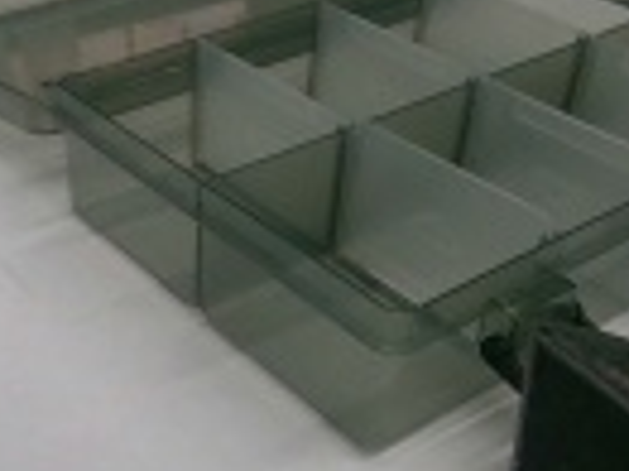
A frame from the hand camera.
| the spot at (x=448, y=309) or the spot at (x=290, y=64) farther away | The spot at (x=290, y=64). |
